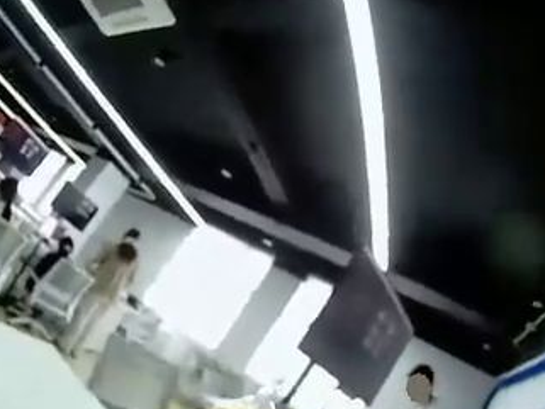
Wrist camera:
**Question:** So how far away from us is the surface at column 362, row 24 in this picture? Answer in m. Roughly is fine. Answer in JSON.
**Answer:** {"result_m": 1.4}

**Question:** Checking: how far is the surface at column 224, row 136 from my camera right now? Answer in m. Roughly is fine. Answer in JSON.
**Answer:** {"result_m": 3.5}

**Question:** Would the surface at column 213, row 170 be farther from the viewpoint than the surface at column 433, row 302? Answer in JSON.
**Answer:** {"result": true}

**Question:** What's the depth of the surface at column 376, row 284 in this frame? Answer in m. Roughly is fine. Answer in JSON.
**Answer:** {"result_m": 1.0}

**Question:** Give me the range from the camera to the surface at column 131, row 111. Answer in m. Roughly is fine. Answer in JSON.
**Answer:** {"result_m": 4.1}

